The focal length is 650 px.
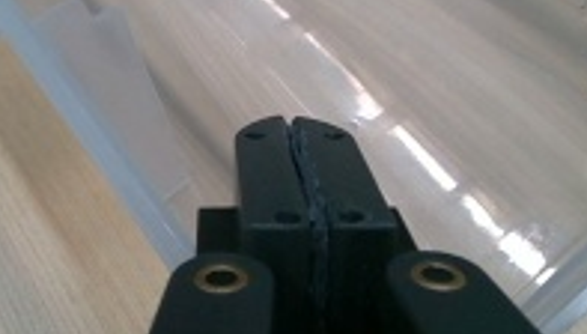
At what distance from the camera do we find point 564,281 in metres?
0.202

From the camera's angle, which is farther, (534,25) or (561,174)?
(534,25)

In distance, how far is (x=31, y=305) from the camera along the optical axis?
0.202 metres

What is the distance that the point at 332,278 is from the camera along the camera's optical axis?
0.269 feet

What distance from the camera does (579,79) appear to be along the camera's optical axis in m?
0.230

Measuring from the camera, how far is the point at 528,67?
233 mm

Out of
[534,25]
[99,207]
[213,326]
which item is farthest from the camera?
[534,25]

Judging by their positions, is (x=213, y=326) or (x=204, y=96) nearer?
(x=213, y=326)

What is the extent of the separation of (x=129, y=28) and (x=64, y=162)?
6.0 centimetres

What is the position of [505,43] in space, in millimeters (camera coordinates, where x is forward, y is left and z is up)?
(237, -75, 45)

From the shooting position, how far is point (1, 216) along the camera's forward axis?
0.215 m

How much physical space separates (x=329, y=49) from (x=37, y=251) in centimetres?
12.4

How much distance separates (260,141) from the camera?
0.356ft

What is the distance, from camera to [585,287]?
201mm

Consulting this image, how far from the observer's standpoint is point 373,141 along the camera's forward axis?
0.222m

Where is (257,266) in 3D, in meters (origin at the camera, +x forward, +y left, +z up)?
(0.073, 0.004, -0.011)

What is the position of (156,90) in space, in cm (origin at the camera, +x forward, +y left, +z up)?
(23.3, 5.0, 2.8)

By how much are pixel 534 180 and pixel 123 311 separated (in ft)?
0.449

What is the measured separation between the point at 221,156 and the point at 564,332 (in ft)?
0.380

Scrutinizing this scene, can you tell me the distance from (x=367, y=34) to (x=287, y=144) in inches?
5.59

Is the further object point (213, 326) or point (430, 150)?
point (430, 150)

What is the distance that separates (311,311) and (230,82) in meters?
0.159

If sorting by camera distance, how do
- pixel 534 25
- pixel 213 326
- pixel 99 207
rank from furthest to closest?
pixel 534 25 → pixel 99 207 → pixel 213 326
